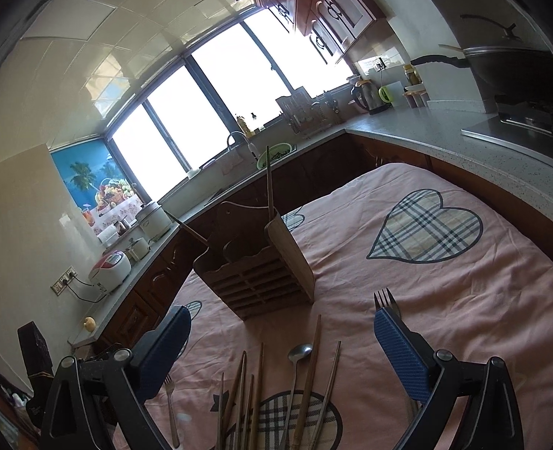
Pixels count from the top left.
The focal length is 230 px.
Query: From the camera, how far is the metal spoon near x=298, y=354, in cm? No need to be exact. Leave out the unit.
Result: 24
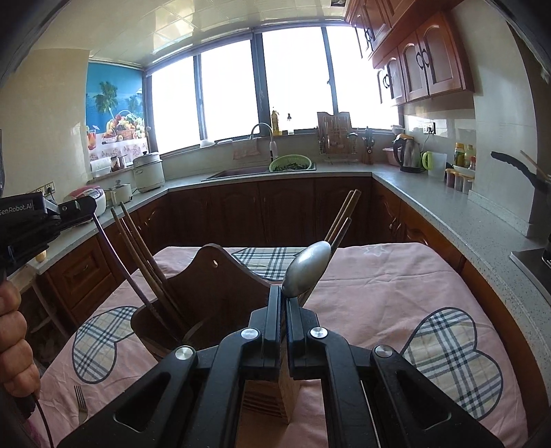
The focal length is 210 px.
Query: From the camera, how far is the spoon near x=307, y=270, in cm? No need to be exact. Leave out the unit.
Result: 11
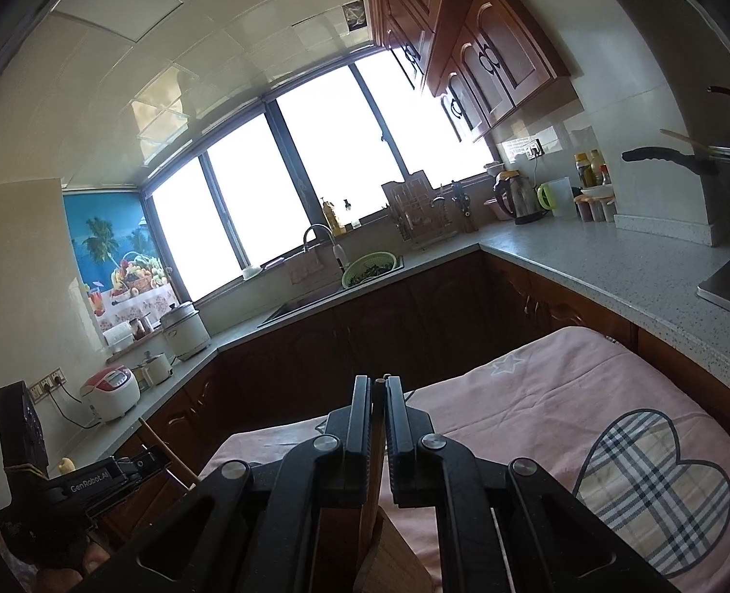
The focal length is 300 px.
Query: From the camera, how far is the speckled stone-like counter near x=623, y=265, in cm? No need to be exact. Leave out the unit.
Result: 40
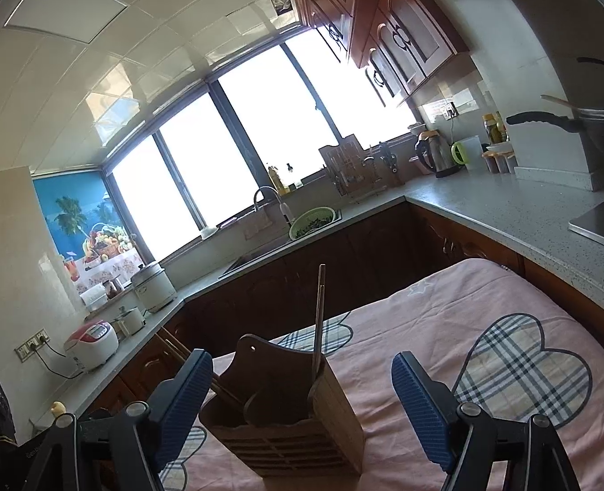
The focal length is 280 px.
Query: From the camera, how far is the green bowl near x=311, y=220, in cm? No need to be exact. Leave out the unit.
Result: 168
